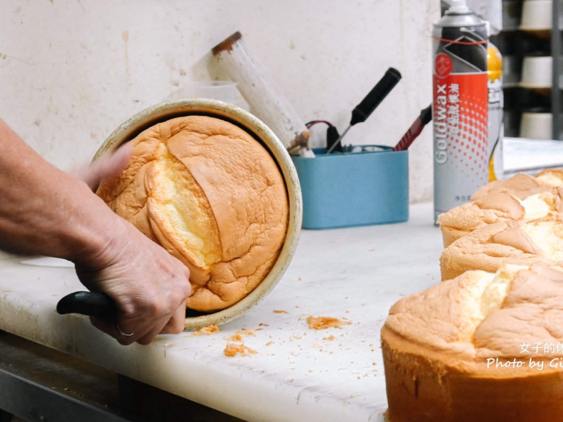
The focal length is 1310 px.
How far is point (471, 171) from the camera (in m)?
1.53
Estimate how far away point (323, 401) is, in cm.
97.9
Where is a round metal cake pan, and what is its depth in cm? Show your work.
Location: (276, 153)
Endpoints: (180, 100), (276, 284)
Span in the image = sqrt((276 - 180)^2 + (284 - 100)^2) = 208 px
Actual span: about 18.4 cm
Depth = focal length * actual span / span in the image = 1310 * 18.4 / 208 = 115.9 cm
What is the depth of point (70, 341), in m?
1.20
